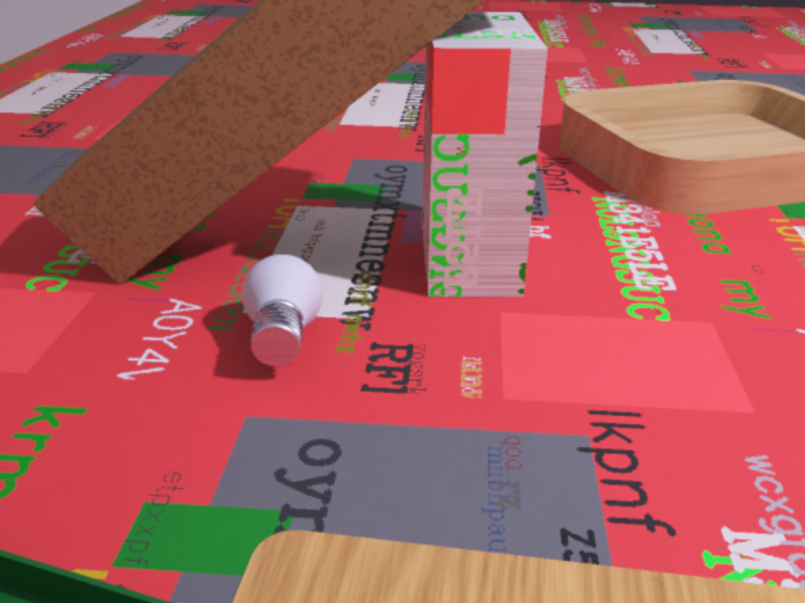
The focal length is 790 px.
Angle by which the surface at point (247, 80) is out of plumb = 0°
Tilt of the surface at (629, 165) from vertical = 0°
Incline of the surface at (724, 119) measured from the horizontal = 1°
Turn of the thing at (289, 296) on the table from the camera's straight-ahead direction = 4°
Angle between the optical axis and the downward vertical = 61°
